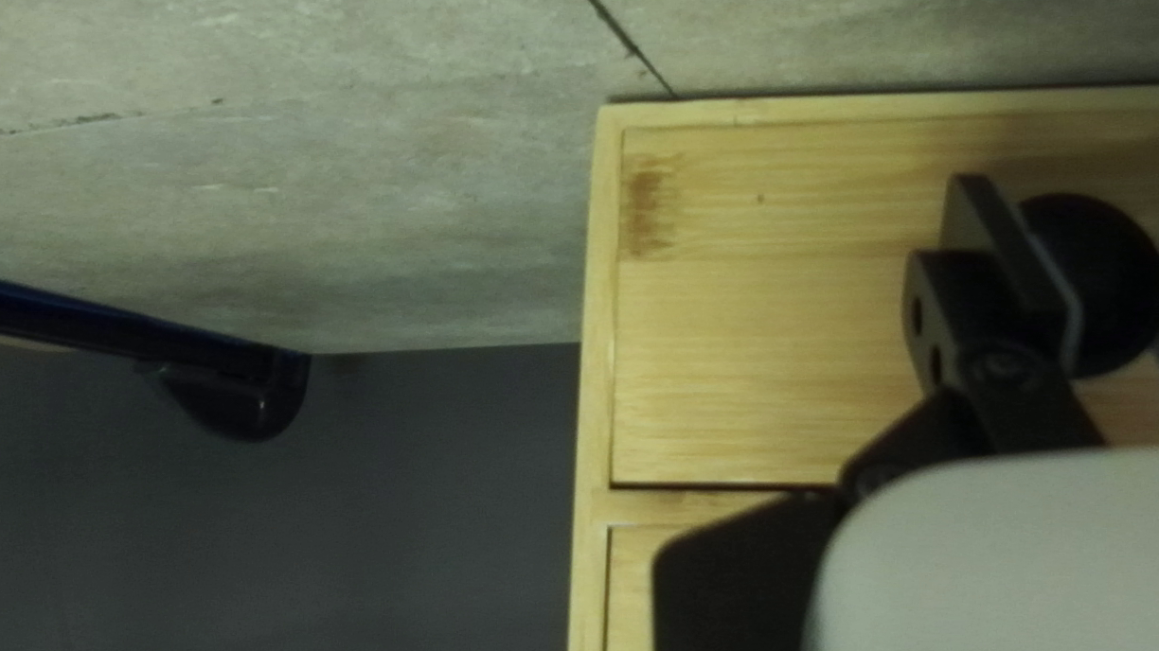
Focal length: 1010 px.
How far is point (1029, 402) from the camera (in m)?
0.108
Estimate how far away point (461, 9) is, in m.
0.175
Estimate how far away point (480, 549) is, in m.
0.531
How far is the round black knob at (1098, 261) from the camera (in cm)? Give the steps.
True span ≈ 2.8 cm
Opposite edges: (1080, 194), (1127, 362)
Apparent span = √((1127 - 1080)² + (362 - 194)²) = 174 px
Distance = focal length × true span / apparent span = 1010 × 2.8 / 174 = 16.3 cm
